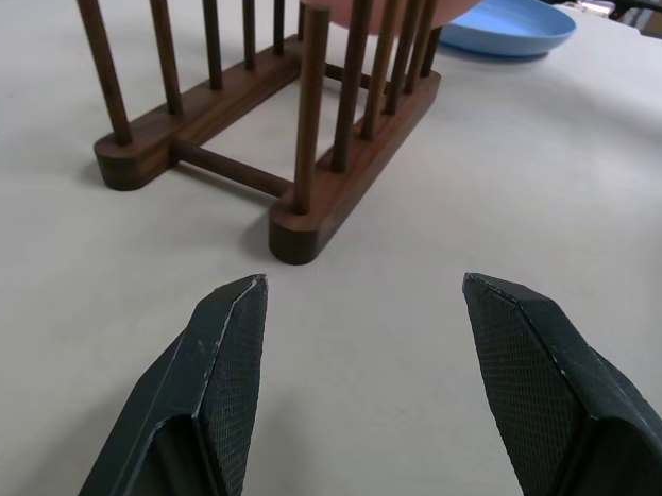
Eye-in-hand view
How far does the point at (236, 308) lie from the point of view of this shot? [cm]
7.9cm
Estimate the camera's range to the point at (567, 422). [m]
0.062m
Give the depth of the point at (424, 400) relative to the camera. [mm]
137mm
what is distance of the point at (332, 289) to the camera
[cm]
16.9cm
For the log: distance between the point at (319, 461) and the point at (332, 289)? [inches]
2.6in
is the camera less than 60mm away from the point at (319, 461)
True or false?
False
